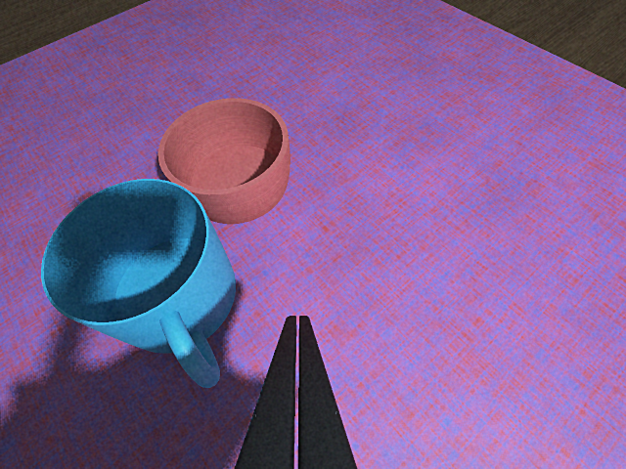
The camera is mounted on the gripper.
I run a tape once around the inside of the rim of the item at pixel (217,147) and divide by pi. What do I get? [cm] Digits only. 8
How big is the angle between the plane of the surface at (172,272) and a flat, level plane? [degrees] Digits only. 0
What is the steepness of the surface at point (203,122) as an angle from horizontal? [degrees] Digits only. 88
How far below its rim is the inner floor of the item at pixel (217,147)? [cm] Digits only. 4
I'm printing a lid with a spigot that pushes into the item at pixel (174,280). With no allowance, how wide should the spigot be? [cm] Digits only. 8
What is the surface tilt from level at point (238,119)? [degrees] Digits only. 86
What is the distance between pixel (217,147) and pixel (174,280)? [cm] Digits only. 12
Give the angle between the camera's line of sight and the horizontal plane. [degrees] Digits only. 60
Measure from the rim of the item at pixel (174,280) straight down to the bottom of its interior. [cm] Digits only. 6
